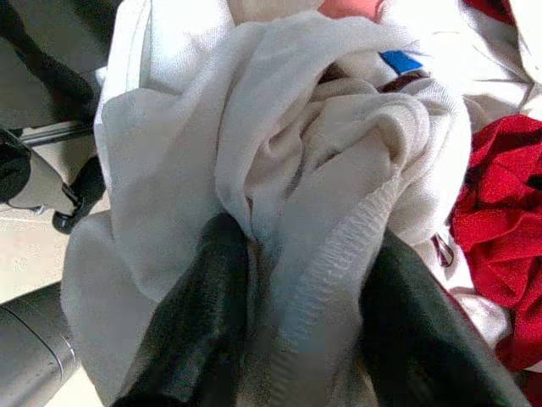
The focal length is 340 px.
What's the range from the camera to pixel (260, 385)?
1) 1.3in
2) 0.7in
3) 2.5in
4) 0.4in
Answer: 3)
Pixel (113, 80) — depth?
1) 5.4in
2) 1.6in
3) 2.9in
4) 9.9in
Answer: 1)
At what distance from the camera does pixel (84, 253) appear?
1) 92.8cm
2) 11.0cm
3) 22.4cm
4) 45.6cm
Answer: 2)
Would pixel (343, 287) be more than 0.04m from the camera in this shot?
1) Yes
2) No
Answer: 1)
